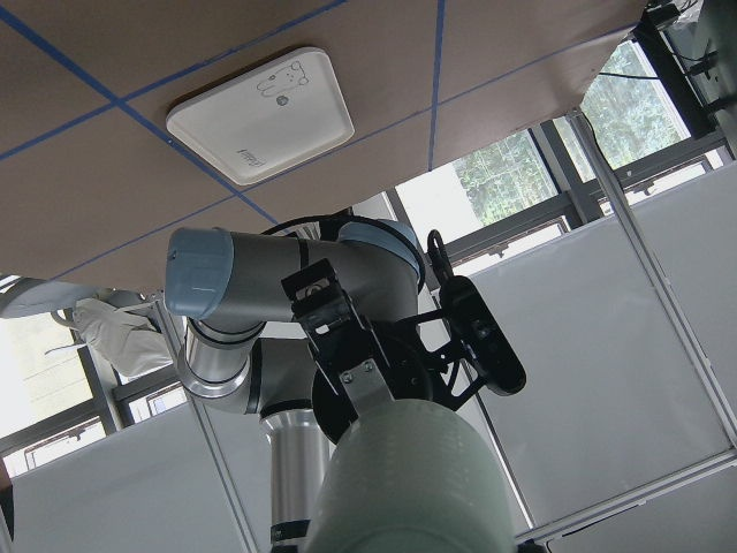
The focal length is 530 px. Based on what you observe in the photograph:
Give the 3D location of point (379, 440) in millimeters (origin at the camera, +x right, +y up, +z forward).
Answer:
(4, -52, 173)

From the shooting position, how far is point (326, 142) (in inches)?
36.47

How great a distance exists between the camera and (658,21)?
3.848 ft

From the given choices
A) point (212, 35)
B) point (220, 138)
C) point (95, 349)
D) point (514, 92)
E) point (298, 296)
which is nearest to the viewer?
point (298, 296)

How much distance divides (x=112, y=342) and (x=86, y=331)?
142 millimetres

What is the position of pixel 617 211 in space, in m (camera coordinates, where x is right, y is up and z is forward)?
(0.604, 0.163, 1.295)

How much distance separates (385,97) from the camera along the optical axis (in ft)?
2.826

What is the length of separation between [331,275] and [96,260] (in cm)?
91.5

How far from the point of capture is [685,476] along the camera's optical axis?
1300 millimetres

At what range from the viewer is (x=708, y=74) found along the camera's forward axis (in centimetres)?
108.1

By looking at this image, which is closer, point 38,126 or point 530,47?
point 38,126

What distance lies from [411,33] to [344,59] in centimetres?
9.6

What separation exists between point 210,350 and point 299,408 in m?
0.214

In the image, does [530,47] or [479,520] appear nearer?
[479,520]

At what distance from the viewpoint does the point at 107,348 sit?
2677 mm

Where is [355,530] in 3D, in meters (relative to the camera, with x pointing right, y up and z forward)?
(-0.003, -0.065, 0.137)

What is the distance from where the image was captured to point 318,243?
1.559 ft

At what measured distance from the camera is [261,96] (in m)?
0.705

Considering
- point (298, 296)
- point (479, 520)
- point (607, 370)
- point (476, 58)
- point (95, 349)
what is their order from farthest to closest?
point (95, 349) → point (607, 370) → point (476, 58) → point (298, 296) → point (479, 520)

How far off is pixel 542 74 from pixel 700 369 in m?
0.769

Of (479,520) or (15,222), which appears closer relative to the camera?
(479,520)

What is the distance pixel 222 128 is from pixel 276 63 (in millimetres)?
144

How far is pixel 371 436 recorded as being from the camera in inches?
6.97
